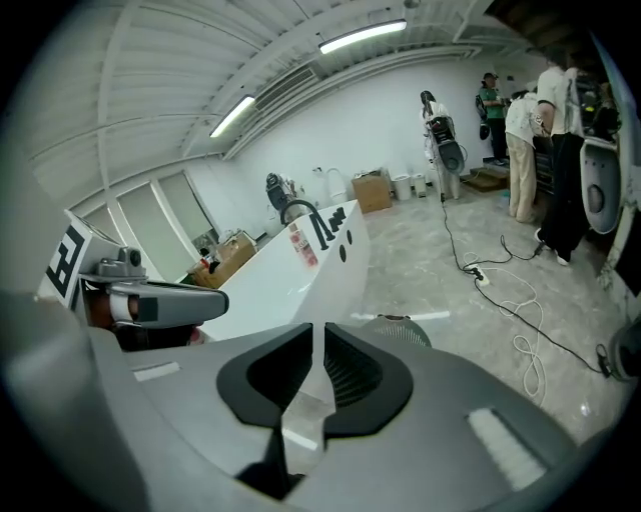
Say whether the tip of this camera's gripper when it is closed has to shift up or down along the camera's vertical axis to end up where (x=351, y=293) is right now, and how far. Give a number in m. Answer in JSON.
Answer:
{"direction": "down", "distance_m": 0.210}

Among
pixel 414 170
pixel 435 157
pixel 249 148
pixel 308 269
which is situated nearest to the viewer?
pixel 308 269

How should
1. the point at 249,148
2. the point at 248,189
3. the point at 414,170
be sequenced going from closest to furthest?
the point at 414,170 < the point at 249,148 < the point at 248,189

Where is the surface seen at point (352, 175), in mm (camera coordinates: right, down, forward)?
(631, -1577, 2966)

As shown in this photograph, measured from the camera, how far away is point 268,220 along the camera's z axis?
3.872 meters

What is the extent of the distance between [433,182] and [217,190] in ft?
15.961

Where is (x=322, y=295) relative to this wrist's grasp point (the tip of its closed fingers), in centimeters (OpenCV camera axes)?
(0.8, 13.2, 50.7)

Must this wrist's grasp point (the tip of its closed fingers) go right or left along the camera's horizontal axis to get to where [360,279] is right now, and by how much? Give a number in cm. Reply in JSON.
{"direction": "right", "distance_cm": 29.2}

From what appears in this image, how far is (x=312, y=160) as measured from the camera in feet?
10.083

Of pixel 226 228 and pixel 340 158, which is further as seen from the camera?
pixel 226 228

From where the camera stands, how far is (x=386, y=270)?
49.21 inches

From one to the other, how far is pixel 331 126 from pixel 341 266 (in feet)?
10.327

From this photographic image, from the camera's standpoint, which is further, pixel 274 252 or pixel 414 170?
pixel 414 170

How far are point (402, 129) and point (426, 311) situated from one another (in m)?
3.094

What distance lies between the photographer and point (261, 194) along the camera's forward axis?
395.8cm

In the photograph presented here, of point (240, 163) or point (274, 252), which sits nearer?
point (274, 252)

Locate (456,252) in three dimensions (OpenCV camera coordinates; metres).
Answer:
(1.131, 0.015, 1.038)

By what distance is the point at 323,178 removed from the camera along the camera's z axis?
3.211 meters

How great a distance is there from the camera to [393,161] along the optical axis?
8.354ft

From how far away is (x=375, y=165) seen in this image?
8.879 ft

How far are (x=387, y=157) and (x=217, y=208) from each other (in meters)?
3.944

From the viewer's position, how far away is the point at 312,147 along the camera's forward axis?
292.4cm

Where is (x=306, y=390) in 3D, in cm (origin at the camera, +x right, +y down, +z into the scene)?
(-5.6, 52.5, 45.0)

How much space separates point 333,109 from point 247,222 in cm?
341.6

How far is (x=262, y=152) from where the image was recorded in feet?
10.866

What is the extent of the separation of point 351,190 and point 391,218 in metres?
1.395

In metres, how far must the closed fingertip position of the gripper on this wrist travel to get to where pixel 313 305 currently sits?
0.471
